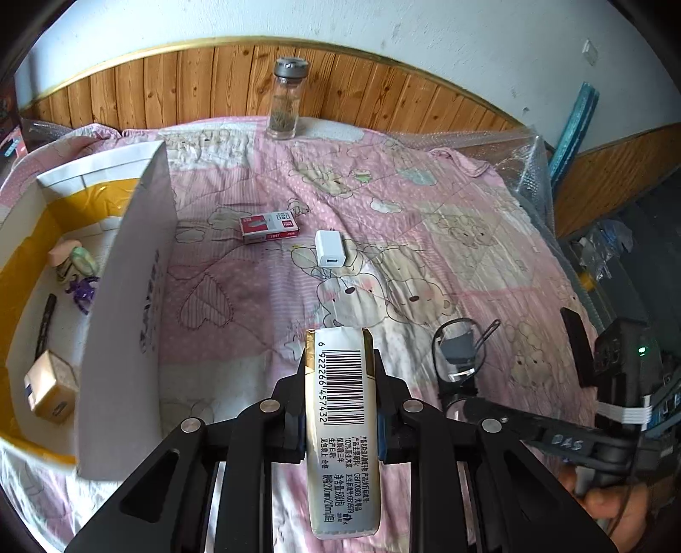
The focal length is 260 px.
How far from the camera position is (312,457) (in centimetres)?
6.9

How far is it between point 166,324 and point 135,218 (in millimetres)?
113

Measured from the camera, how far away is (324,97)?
0.503 m

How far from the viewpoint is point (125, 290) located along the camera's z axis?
0.439 ft

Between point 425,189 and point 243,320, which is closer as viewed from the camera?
point 243,320

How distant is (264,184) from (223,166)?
95mm

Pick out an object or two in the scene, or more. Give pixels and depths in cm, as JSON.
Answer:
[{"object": "open white box", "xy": [141, 298], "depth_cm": 16.3}, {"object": "barcoded tissue pack", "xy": [341, 426], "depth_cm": 7.4}, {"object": "pink quilt", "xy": [447, 238], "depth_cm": 40.2}, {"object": "red staple box", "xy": [269, 227], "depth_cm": 30.3}]

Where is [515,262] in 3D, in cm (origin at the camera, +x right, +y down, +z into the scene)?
(34.4, -5.1, 42.9)

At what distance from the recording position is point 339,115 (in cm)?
55.0

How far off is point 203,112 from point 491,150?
831mm

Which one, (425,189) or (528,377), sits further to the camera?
(425,189)

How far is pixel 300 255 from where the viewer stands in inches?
12.18

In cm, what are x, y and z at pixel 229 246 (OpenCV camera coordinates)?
(-13.2, -5.0, 28.8)

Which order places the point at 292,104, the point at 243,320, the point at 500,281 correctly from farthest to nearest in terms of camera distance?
1. the point at 292,104
2. the point at 500,281
3. the point at 243,320

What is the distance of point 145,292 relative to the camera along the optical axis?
174 mm

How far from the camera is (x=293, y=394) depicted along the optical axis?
0.086 metres

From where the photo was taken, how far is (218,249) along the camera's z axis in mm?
283

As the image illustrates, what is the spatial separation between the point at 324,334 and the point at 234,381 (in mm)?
159
